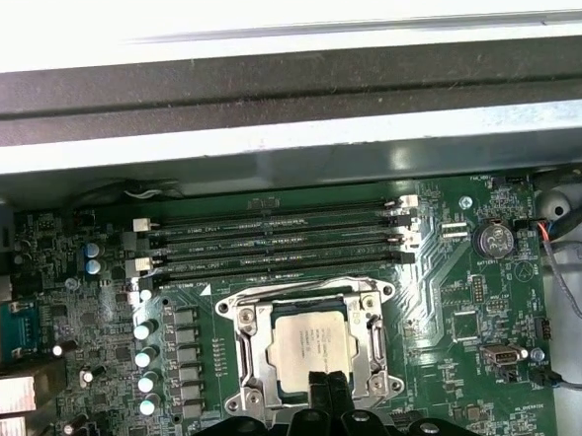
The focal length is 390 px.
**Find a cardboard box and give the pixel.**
not visible

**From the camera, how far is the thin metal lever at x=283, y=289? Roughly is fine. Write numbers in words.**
two hundred twenty millimetres

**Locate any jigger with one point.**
no jigger visible

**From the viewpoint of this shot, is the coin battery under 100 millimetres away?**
no

